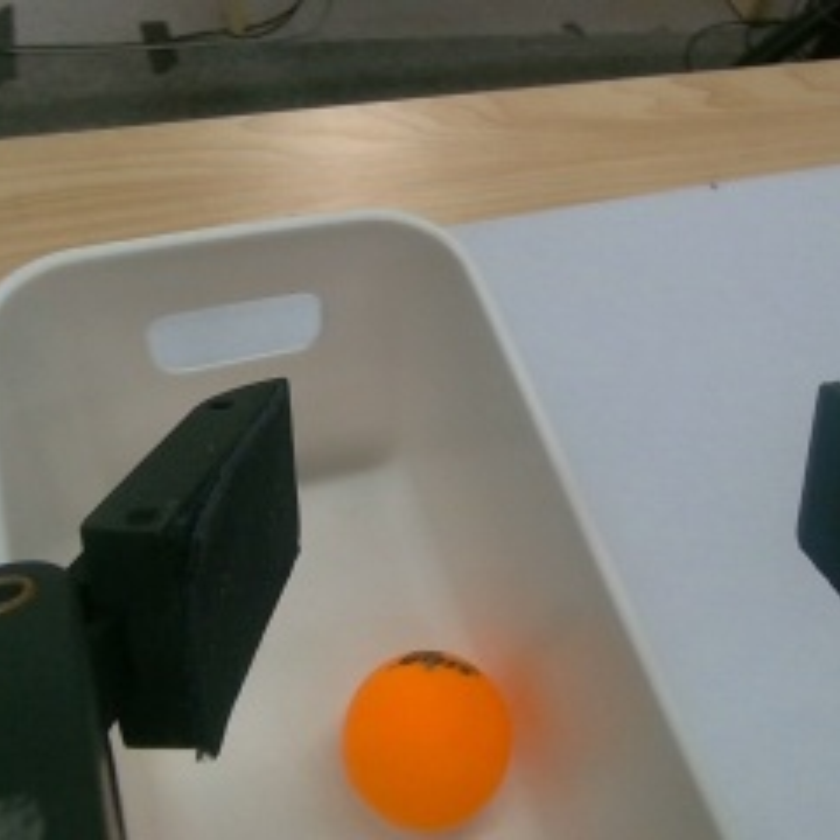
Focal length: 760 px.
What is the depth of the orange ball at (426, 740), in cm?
18.6
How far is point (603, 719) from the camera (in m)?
0.148
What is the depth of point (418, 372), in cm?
20.7
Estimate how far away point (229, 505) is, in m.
0.076
